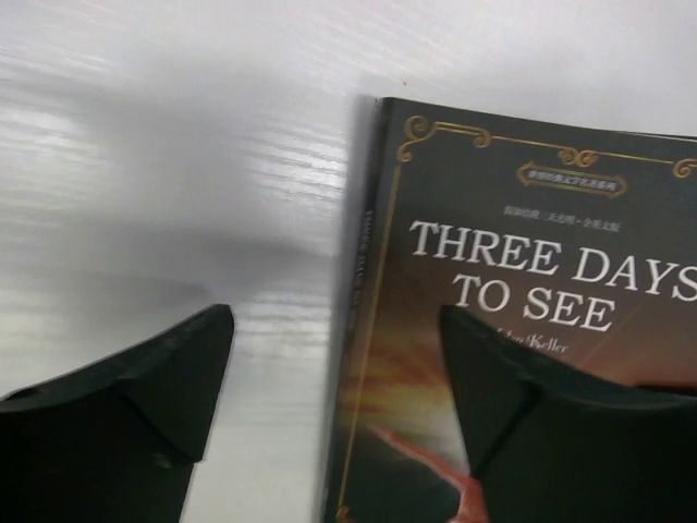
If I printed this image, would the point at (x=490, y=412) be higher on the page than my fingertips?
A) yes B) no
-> B) no
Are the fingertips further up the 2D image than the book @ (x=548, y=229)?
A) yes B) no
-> B) no
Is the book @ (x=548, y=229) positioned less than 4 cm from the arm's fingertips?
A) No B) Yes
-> A) No
